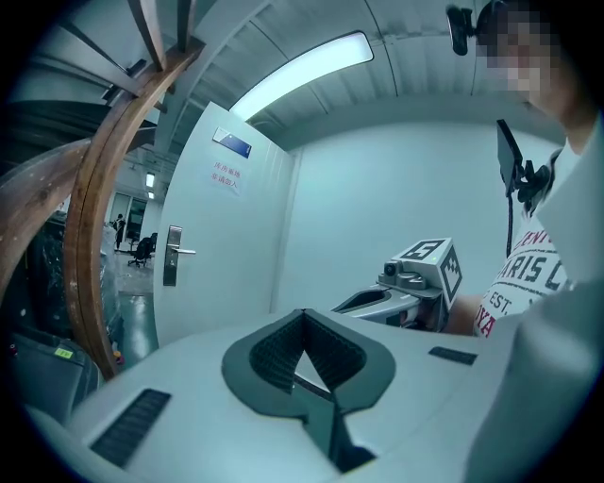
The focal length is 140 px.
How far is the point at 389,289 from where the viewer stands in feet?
0.564

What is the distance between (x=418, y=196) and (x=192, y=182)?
1.416 m

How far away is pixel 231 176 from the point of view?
885 millimetres

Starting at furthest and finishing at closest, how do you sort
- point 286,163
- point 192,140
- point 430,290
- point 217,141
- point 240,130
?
point 286,163 > point 240,130 > point 217,141 > point 192,140 > point 430,290

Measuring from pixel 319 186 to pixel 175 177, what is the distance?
1024 millimetres

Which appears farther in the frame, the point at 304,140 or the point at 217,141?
the point at 304,140

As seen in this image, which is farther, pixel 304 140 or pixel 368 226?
pixel 304 140

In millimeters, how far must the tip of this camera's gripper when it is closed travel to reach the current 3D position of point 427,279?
150

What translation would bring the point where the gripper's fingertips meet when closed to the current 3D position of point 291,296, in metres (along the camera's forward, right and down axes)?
(1.022, -0.103, 0.405)

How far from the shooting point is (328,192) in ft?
3.571

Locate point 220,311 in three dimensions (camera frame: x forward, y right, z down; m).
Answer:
(0.859, -0.576, 0.494)

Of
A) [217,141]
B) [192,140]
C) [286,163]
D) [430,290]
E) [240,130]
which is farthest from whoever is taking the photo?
[286,163]

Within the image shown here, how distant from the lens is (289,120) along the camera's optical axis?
1.408 metres

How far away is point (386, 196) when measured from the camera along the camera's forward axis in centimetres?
86.2

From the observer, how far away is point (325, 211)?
3.566ft

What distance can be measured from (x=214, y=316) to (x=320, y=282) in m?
0.793

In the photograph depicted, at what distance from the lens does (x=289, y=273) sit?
3.852 feet

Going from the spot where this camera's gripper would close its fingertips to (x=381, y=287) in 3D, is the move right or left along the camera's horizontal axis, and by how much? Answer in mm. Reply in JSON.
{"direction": "right", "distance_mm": 105}

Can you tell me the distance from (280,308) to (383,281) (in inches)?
45.12

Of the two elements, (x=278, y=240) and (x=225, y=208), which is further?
(x=278, y=240)

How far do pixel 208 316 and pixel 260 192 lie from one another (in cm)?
98.7

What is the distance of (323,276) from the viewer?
3.356 ft

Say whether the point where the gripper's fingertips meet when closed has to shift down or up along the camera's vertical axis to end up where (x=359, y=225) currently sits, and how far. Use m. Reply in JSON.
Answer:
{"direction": "up", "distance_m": 0.160}

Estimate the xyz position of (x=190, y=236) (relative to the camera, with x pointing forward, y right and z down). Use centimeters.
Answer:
(71.6, -66.5, -3.1)

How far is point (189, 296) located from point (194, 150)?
90.8 cm

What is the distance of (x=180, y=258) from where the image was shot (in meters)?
0.677

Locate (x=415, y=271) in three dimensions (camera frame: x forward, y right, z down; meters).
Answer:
(0.158, 0.150, 0.040)
